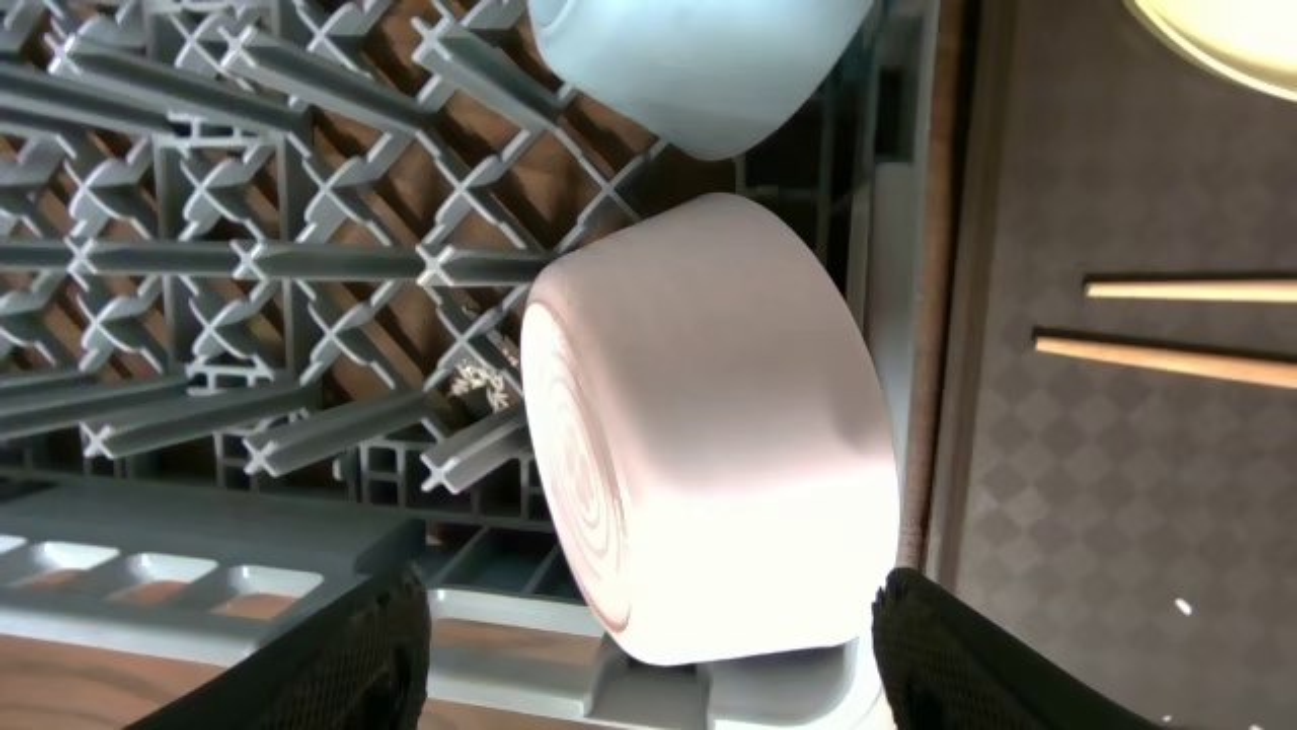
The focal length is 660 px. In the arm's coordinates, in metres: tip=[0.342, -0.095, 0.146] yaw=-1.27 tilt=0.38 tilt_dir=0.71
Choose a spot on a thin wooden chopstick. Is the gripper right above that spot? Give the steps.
Thin wooden chopstick: at (1259, 372)
Spot straight below the gripper: (671, 532)
Error right in the picture: about 0.174 m
Error up in the picture: about 0.021 m
Picture right, in the arm's axes = (cos(yaw), sin(yaw)) = (cos(-1.27), sin(-1.27)) = (0.296, -0.955)
Picture up, in the arm's axes = (-sin(yaw), cos(yaw)) = (0.955, 0.296)
Move = error right * picture right + error up * picture up = 0.174 * (0.296, -0.955) + 0.021 * (0.955, 0.296) = (0.072, -0.160) m
New position = tip + move = (0.342, -0.095) + (0.072, -0.160) = (0.414, -0.255) m
Distance to move = sqrt(0.072^2 + (-0.160)^2) = 0.175 m
Lined up (within 0.02 m)? 0.175 >= 0.02, so no
